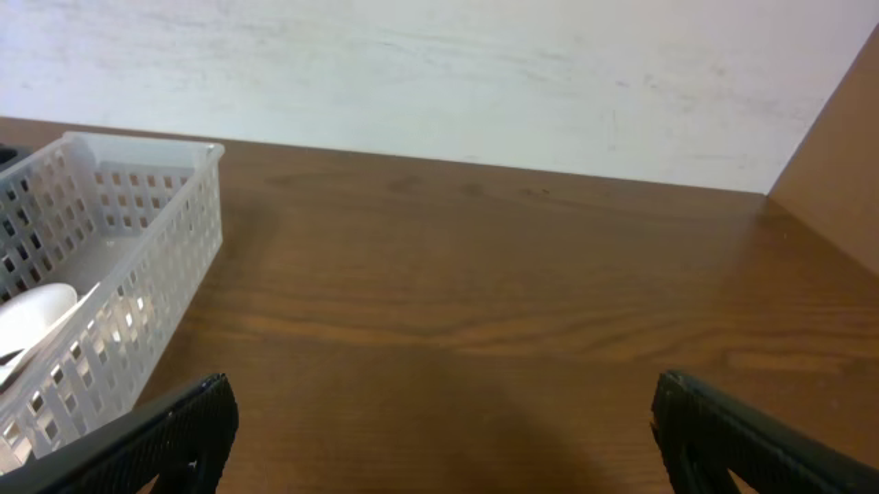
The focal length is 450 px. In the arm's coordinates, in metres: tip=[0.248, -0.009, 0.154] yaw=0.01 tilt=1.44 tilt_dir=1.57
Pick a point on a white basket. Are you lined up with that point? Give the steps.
White basket: pixel (138, 261)
Where the gripper would land if lowered straight down: below the image
Gap right in the image ≈ -0.158 m
Gap up in the image ≈ 0.139 m
Image right, in the arm's axes = (cos(yaw), sin(yaw)) = (cos(0.01), sin(0.01)) = (1.000, 0.010)
Image up, in the arm's axes = (-sin(yaw), cos(yaw)) = (-0.010, 1.000)
Move = gap right × image right + gap up × image up = -0.158 × (1.000, 0.010) + 0.139 × (-0.010, 1.000) = (-0.159, 0.137) m
New position = tip + move = (0.248, -0.009) + (-0.159, 0.137) = (0.089, 0.128) m
Length of the move = √((-0.159)² + 0.137²) = 0.210 m
Lined up (within 0.02 m)? 0.210 ≥ 0.02, so no
